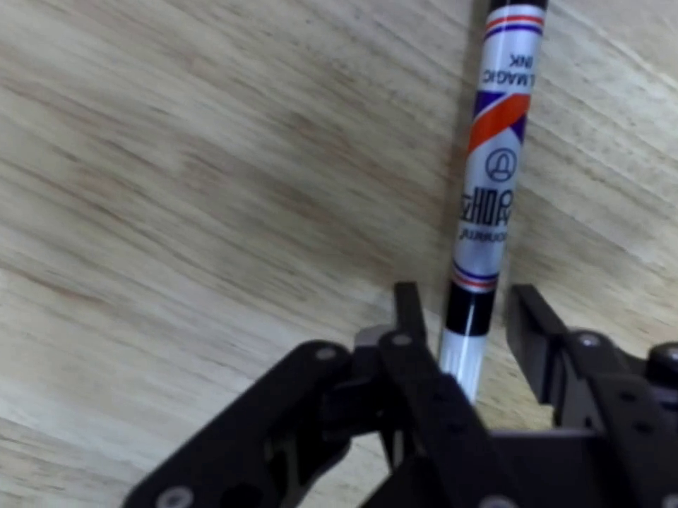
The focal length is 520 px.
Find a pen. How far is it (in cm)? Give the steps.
Position in the image: (489, 176)
Endpoints: (462, 192), (511, 201)
Span in the image = √((511 − 462)² + (201 − 192)²) = 50 px
True span ≈ 1.4 cm
Distance from the camera = focal length × true span / span in the image = 520 × 1.4 / 50 = 14.6 cm
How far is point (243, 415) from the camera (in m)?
0.10
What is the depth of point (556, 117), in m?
0.16
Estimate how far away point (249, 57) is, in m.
0.15
